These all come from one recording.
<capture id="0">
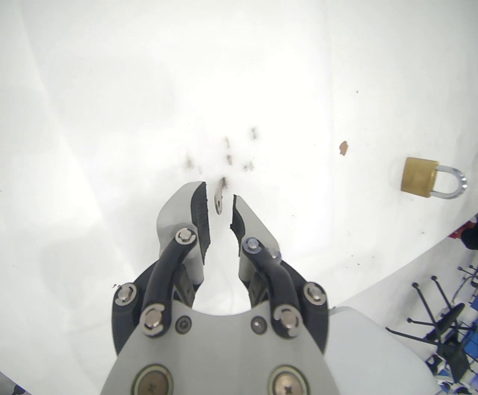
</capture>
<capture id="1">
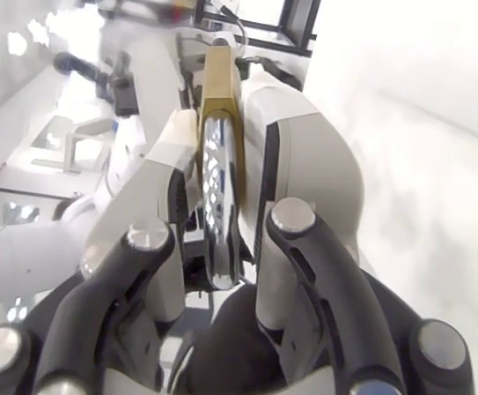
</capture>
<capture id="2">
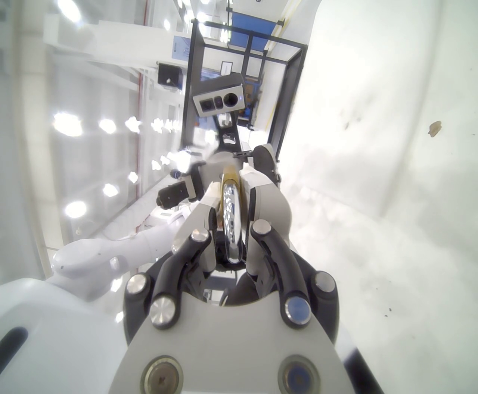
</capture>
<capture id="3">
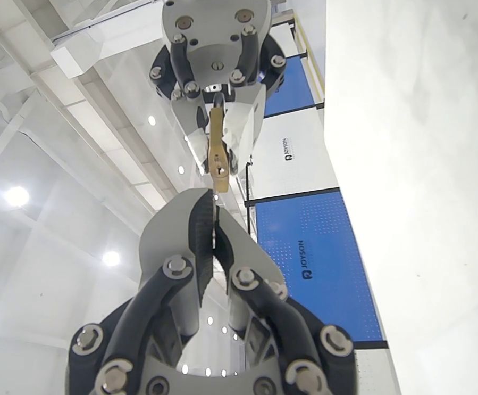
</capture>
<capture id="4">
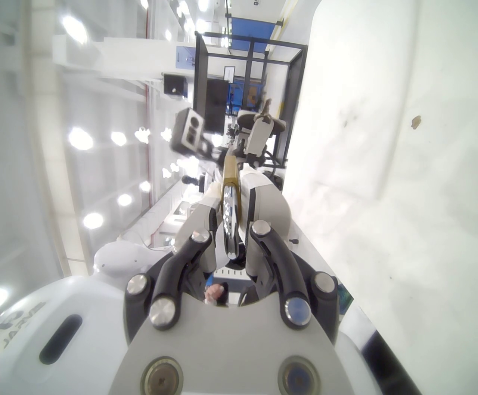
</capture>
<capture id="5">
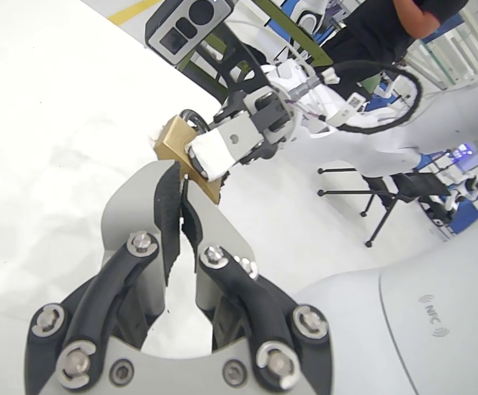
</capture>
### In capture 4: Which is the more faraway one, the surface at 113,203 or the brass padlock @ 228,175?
the surface at 113,203

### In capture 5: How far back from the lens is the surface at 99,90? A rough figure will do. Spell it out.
three hundred eighty-three millimetres

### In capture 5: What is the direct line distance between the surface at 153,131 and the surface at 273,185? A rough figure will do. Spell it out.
one thousand seven hundred ninety-six millimetres

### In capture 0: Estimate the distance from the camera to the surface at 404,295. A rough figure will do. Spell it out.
one thousand seven hundred eighty millimetres

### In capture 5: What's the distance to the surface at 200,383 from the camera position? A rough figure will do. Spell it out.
fifty-eight millimetres

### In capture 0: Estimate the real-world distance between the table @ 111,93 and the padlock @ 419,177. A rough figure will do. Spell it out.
three hundred twenty-eight millimetres

